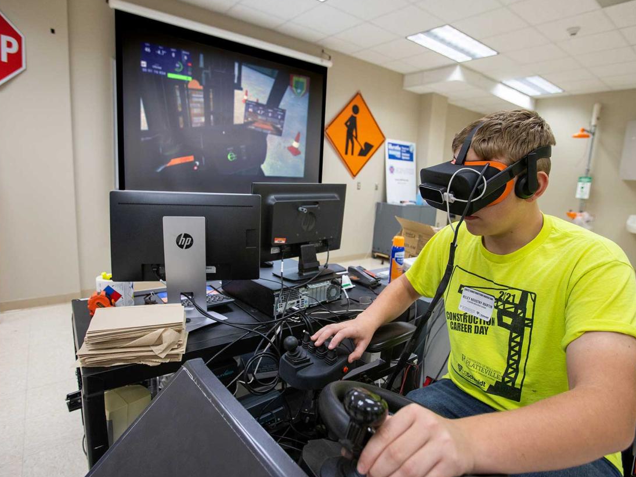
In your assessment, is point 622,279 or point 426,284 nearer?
point 622,279

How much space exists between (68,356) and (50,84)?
2.16m

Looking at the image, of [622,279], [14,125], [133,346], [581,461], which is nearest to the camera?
[581,461]

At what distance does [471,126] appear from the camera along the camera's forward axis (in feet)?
3.26

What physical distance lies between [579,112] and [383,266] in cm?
437

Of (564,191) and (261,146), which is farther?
(564,191)

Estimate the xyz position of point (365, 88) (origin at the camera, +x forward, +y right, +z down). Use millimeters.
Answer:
(5019, 657, -2095)

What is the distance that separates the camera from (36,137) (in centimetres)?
288

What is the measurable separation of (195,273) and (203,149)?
8.58 ft

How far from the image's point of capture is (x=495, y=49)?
13.6 ft

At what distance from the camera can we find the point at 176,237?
4.18 feet

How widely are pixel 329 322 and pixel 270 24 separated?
3.59m

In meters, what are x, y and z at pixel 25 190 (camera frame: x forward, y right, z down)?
(2.90, -2.40, -0.39)

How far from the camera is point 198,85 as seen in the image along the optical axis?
11.4 feet

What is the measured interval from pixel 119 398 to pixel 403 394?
1037mm

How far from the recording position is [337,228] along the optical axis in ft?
5.97

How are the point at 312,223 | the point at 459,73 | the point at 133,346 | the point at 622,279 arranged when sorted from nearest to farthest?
1. the point at 622,279
2. the point at 133,346
3. the point at 312,223
4. the point at 459,73

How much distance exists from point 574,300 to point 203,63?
12.1 feet

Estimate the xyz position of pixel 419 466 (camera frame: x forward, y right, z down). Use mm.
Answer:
(501, 143, 321)

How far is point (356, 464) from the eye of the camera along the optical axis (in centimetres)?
59

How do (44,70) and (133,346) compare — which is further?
(44,70)

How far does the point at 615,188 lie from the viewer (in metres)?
5.86

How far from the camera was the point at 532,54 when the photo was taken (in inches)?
166
